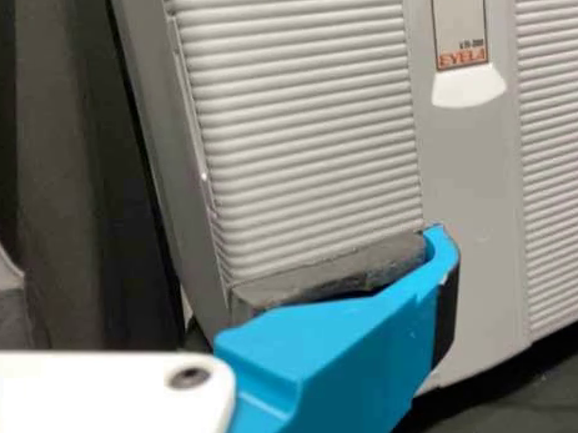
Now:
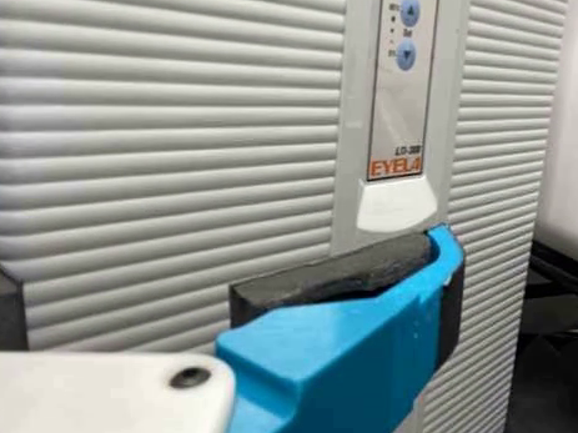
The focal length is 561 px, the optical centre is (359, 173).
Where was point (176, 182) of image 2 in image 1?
[294, 80]
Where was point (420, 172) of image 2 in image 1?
[486, 61]
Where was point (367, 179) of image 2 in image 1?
[437, 68]
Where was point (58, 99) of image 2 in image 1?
[219, 36]
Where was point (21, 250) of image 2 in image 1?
[214, 125]
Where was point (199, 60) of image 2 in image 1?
[295, 0]
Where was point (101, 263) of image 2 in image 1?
[258, 132]
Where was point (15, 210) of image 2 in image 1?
[208, 102]
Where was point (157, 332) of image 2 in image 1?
[299, 177]
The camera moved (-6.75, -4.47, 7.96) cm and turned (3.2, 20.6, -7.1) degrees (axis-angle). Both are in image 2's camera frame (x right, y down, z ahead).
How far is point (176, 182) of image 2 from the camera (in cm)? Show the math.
Same point in image 1: (294, 80)
Lens distortion: small
With the camera's turn undone = (294, 80) rotated by (-3.2, -20.6, 7.1) degrees = (85, 82)
Shift in y = 82 - 182 = -100 px
Pixels from centre = 82 - 173 = -91 px
Depth = (focal length * move down - pixels from centre * move ahead) / shift = (561 * (-4.47) - (-91) * 7.96) / (-100) = (-2507.67 - (-724.36)) / (-100) = -1783.31 / (-100) = 17.8 cm
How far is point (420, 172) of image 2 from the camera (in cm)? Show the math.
Same point in image 1: (486, 61)
Lens distortion: small
With the camera's turn undone = (486, 61) rotated by (-3.2, -20.6, 7.1) degrees = (293, 99)
Shift in x = 293 - 420 = -127 px
Pixels from centre = 293 - 359 = -66 px
Depth = (focal length * move right - pixels from centre * move ahead) / shift = (561 * (-6.75) - (-66) * 7.96) / (-127) = (-3786.75 - (-525.36)) / (-127) = -3261.39 / (-127) = 25.7 cm
